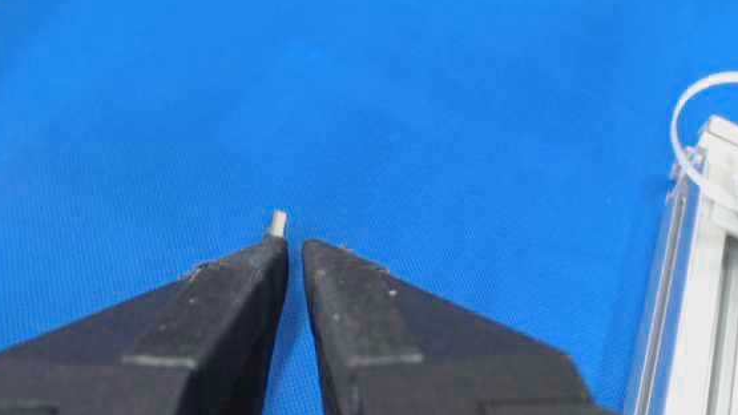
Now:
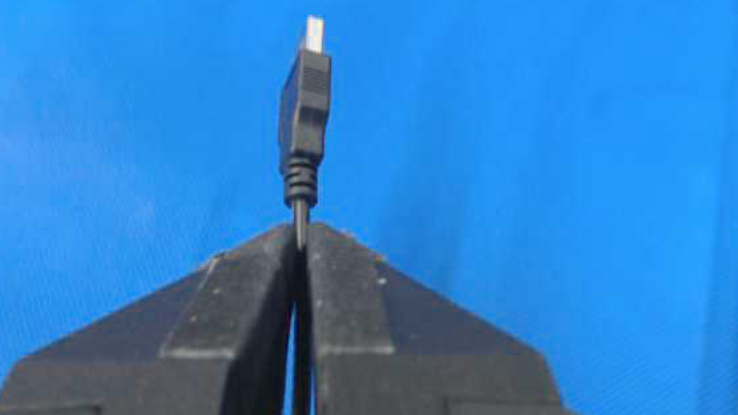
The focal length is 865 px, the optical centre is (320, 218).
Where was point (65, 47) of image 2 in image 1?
[96, 115]
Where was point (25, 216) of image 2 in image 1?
[35, 248]
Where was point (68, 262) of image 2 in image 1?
[64, 295]
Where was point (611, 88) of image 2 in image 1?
[539, 248]
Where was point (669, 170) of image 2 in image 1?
[574, 323]
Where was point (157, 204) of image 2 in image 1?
[151, 262]
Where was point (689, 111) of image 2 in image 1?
[597, 280]
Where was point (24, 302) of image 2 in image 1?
[20, 321]
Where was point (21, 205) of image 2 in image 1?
[33, 239]
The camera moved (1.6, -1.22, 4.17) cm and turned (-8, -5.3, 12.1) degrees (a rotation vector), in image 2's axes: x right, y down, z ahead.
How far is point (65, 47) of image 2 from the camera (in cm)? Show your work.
In image 1: (96, 115)
Lens distortion: small
Corrected for the turn = (96, 115) rotated by (8, 5.3, -12.1) degrees = (146, 36)
Parallax in x = 146 - 65 = 81 px
Pixels from centre = 146 - 320 = -174 px
Depth = (focal length · move right - pixels from centre · move ahead) / parallax = (865 · 1.6 - (-174) · 4.17) / 81 = (1384 - (-725.58)) / 81 = 2109.58 / 81 = 26.0 cm
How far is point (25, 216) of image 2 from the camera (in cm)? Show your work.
In image 1: (35, 248)
Lens distortion: small
Corrected for the turn = (35, 248) rotated by (8, 5.3, -12.1) degrees = (120, 178)
Parallax in x = 120 - 25 = 95 px
Pixels from centre = 120 - 320 = -200 px
Depth = (focal length · move right - pixels from centre · move ahead) / parallax = (865 · 1.6 - (-200) · 4.17) / 95 = (1384 - (-834)) / 95 = 2218 / 95 = 23.3 cm
